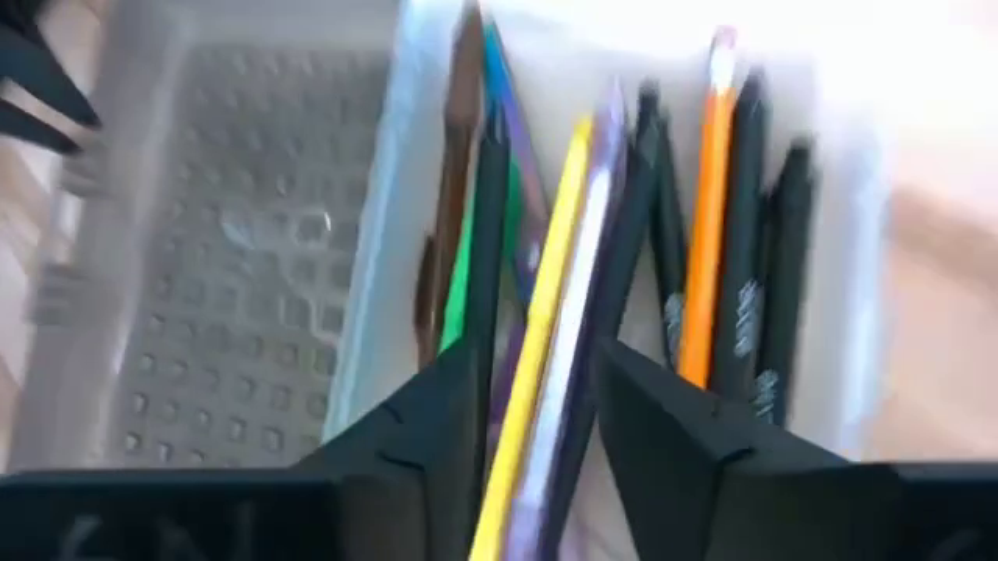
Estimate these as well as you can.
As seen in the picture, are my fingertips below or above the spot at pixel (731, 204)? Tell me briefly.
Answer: The fingertips appear below the spot at pixel (731, 204) in the picture.
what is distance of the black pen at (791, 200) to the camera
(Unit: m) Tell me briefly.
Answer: Roughly 0.138 metres.
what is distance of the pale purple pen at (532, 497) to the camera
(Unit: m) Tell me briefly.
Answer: Roughly 0.133 metres.
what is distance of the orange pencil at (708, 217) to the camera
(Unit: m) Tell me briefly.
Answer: Roughly 0.140 metres.
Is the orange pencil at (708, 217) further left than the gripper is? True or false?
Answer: False.
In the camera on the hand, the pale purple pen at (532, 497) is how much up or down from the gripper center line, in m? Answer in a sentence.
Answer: Jog 0.044 metres down.
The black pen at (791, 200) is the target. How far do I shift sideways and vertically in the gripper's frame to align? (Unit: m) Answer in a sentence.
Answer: To line the gripper up with the black pen at (791, 200) in its own frame, it should move 0.070 metres to the right and 0.028 metres up.
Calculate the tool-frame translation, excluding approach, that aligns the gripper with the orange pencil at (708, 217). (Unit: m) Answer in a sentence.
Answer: Go 0.048 metres to the right and 0.023 metres up.
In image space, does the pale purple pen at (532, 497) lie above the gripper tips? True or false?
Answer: False.
